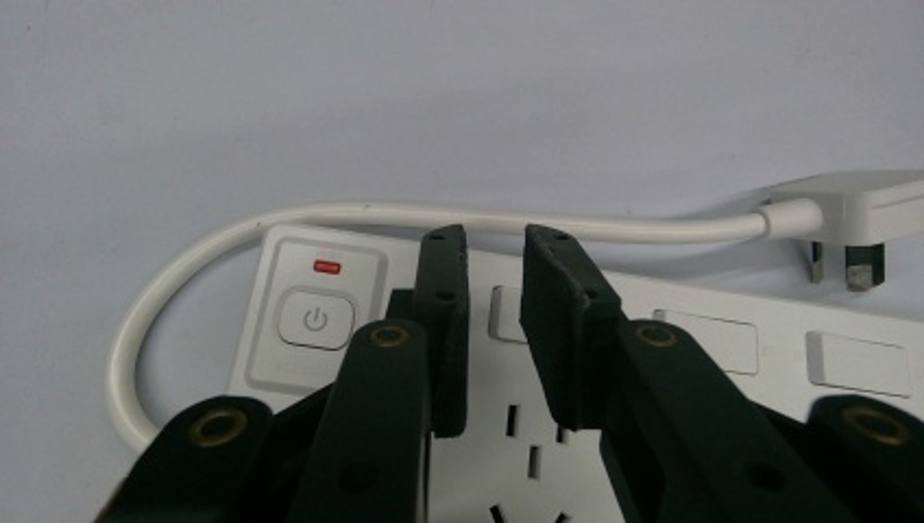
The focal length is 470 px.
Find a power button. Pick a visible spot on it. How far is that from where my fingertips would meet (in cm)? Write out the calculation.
Where the fingertips would meet: at (504, 270), depth ≈ 11.2 cm
Power button: at (317, 314), depth ≈ 11.7 cm
Ahead = object depth - fingertip depth = 11.7 - 11.2 = 0.5 cm
Right of the fingertips ≈ -4.6 cm
Down from the fingertips ≈ 1.1 cm
Straight-line distance = sqrt(ahead^2 + right^2 + down^2) = sqrt(0.5^2 + (-4.6)^2 + 1.1^2) = 4.8 cm
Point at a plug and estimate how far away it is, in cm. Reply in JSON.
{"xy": [870, 201], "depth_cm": 13.1}
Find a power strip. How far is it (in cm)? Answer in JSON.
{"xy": [796, 351], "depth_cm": 12.8}
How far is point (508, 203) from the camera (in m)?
0.159
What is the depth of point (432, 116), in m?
0.164
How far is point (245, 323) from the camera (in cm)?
11.8
